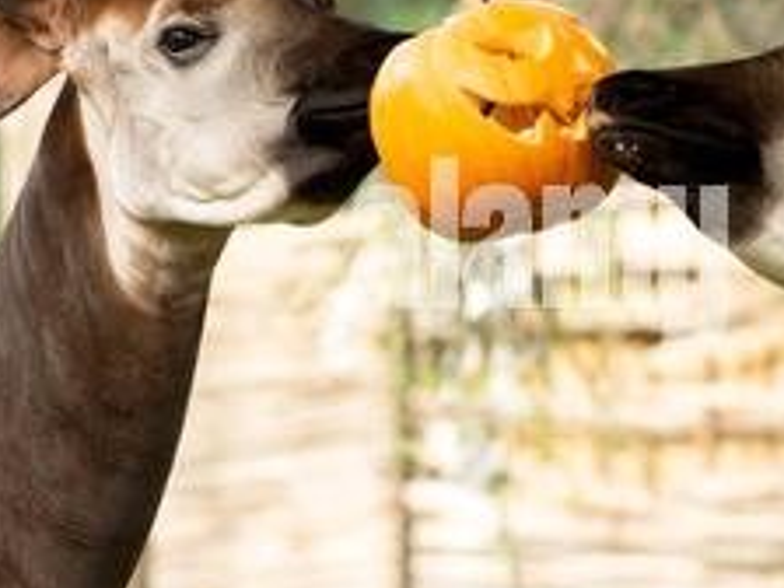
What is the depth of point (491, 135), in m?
3.424
